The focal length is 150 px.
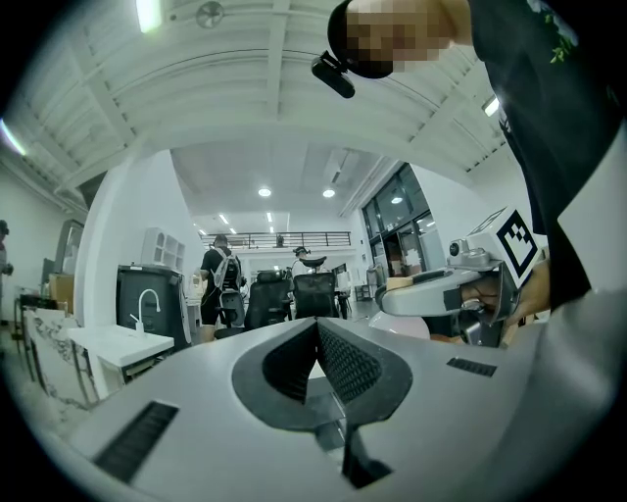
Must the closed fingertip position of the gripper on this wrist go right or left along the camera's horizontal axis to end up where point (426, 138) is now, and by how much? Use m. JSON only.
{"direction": "right", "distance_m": 1.555}

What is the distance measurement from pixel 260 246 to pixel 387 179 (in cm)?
612.3

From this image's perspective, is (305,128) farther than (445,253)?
No

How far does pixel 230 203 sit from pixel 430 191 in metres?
8.06

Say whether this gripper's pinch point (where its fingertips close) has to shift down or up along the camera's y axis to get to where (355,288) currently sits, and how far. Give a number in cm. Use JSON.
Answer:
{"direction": "down", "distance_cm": 175.1}

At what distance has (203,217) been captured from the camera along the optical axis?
22.211 feet

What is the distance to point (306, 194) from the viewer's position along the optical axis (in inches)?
268.59

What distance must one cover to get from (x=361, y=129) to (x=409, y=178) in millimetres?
3854

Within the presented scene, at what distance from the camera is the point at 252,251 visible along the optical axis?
5886 millimetres

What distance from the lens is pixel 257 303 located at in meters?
1.58

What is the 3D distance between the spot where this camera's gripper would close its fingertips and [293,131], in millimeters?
1753

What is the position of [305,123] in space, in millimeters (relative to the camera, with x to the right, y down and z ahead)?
(-103, -1307, 1232)

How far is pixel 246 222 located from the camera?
7.59m

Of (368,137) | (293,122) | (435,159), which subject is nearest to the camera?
(293,122)

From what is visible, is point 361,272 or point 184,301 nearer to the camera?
point 184,301

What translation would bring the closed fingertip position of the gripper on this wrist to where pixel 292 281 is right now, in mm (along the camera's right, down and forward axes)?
(-290, 328, 1684)

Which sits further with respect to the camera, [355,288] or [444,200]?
[355,288]

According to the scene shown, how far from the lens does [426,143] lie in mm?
1564

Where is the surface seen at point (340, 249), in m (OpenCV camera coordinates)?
(1.208, -0.072, 7.029)

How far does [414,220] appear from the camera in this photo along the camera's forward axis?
413.0 cm

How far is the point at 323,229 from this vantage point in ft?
24.49

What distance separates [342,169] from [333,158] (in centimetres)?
82.4

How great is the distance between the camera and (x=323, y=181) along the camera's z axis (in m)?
6.15

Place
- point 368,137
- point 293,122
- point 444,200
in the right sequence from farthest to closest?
point 444,200 → point 368,137 → point 293,122

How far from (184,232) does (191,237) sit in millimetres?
349

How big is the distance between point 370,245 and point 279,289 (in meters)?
5.80

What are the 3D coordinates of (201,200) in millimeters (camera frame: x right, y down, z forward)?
(-5633, -2504, 6066)
